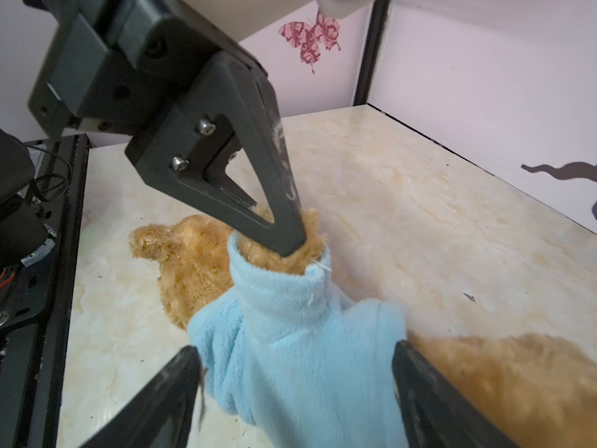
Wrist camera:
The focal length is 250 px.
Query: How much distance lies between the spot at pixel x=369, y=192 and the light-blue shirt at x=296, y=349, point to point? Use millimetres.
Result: 365mm
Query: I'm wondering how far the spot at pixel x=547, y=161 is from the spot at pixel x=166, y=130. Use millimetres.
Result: 637mm
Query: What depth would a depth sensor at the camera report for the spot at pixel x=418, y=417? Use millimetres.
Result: 83mm
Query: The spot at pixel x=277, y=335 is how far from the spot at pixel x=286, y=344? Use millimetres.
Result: 6mm
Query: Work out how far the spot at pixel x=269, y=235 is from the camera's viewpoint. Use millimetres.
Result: 117mm
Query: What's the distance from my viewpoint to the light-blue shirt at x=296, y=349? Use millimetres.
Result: 117mm
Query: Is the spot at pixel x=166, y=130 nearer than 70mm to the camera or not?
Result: no
